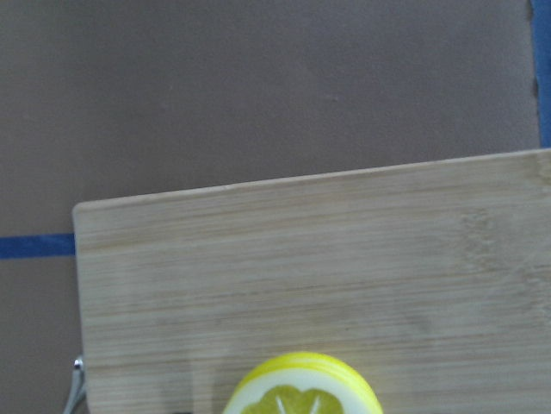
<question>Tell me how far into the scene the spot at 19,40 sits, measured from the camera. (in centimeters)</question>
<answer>18.5 cm</answer>
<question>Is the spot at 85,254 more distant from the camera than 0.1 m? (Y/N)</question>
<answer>Y</answer>
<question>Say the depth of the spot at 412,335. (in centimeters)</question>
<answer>15.2 cm</answer>
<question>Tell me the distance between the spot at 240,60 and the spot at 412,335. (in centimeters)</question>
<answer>13.4 cm</answer>
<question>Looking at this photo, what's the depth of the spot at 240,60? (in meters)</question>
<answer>0.176 m</answer>
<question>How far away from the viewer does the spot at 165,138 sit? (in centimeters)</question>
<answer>17.7 cm</answer>
